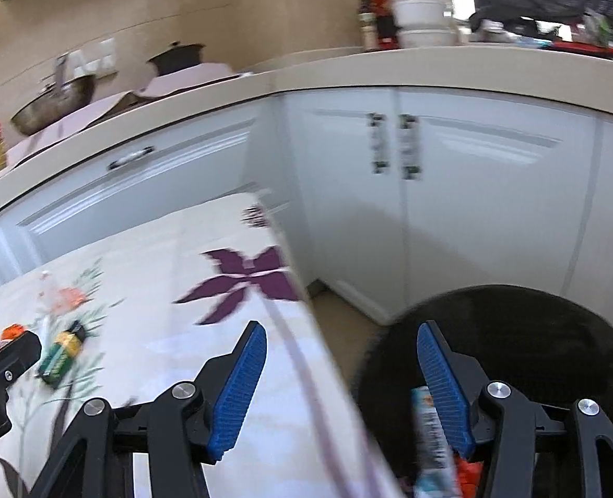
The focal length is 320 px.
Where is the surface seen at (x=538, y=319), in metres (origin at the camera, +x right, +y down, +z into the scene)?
(0.249, 0.079, 0.278)

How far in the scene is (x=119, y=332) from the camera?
25.0 cm

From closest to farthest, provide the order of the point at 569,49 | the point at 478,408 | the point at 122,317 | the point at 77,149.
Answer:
the point at 478,408, the point at 122,317, the point at 569,49, the point at 77,149

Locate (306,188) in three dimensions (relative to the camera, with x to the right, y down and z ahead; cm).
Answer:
(-0.1, -17.1, 91.0)

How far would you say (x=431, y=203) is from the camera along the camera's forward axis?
0.544 m

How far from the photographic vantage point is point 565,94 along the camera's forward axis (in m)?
0.245

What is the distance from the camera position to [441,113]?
439 millimetres

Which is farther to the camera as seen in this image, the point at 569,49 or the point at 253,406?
the point at 569,49

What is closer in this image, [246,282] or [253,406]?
[253,406]

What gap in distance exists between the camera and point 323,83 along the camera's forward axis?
61.6cm

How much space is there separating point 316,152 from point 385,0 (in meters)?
0.595

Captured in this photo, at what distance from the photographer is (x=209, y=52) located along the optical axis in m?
1.101

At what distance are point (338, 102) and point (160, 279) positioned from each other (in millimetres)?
511

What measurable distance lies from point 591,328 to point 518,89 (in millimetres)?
292

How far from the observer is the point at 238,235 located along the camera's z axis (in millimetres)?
359

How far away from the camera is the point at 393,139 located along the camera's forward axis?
1.802 feet

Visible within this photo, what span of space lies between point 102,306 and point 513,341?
452 mm

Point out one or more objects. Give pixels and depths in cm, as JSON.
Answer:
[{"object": "white-and-blue wrapper", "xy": [433, 454], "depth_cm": 25.3}, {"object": "bin", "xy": [551, 329], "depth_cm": 26.7}]
